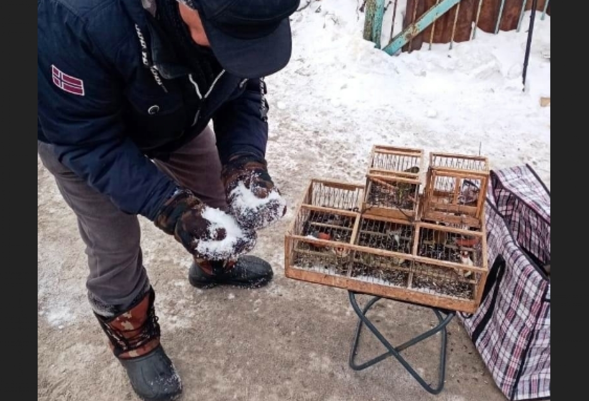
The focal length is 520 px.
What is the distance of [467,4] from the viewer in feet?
16.6

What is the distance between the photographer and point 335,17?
5.78 metres

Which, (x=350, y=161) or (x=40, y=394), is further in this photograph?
(x=350, y=161)

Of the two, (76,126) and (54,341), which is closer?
(76,126)

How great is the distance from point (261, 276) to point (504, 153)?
93.0 inches

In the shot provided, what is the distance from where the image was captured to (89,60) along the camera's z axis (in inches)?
65.4

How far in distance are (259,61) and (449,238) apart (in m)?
1.18

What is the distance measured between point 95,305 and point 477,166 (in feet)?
7.50

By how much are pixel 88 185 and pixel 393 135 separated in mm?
2961

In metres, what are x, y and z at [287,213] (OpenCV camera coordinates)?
(-0.05, 0.09, 3.67)

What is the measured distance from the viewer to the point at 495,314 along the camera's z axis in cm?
245

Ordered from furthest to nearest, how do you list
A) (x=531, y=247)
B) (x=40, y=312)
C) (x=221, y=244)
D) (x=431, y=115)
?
(x=431, y=115) → (x=40, y=312) → (x=531, y=247) → (x=221, y=244)

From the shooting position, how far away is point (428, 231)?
2295mm

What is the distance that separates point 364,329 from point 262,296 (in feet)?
2.03

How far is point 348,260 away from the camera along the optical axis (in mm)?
2137

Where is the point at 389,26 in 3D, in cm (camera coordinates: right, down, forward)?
(99, -179, 541)

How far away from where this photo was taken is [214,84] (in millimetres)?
2014

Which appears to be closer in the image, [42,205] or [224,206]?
[224,206]

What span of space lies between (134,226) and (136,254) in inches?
5.2

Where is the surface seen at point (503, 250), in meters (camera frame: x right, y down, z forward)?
(0.94, 0.22, 2.36)

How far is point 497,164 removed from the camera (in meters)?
4.11

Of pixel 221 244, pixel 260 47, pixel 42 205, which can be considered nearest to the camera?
pixel 260 47

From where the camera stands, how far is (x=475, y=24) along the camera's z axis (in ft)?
17.2
